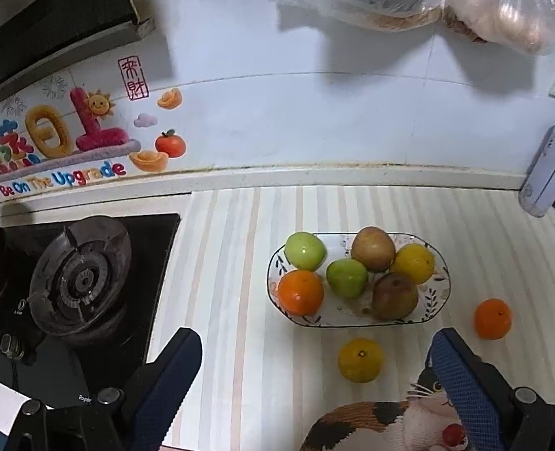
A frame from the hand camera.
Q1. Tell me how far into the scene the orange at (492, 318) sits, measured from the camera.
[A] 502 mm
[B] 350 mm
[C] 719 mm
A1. B

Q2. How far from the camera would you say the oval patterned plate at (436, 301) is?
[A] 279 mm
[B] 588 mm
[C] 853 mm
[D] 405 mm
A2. D

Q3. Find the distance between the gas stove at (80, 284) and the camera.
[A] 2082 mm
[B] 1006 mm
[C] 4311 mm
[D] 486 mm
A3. D

